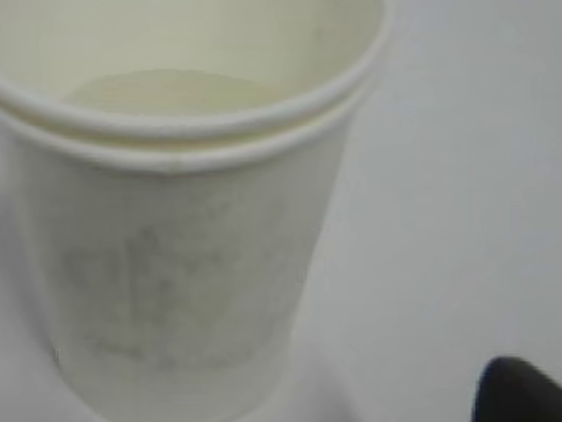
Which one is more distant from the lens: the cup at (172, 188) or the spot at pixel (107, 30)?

spot at pixel (107, 30)

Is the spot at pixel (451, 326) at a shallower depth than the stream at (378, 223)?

Not found.

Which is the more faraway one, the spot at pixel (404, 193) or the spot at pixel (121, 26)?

spot at pixel (404, 193)

